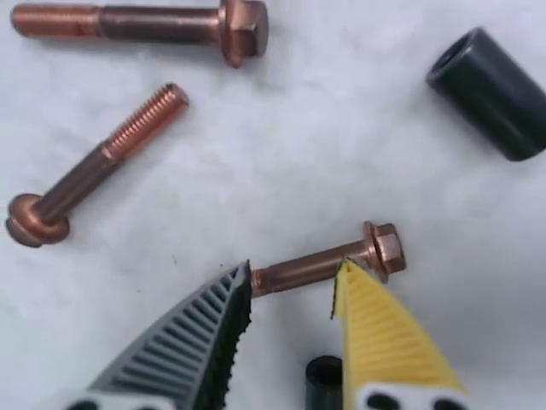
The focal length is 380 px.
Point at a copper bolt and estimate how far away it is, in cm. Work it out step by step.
Location: (328, 260)
Edge pixels: (275, 264), (402, 248)
Span in the image = sqrt((402 - 275)**2 + (264 - 248)**2) = 128 px
Actual span ~ 4.1 cm
Depth = focal length * actual span / span in the image = 380 * 4.1 / 128 = 12.2 cm
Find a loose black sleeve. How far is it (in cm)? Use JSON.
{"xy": [490, 95], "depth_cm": 9.5}
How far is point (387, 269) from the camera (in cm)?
12.1
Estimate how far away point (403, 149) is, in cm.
11.3
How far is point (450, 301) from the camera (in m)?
0.13
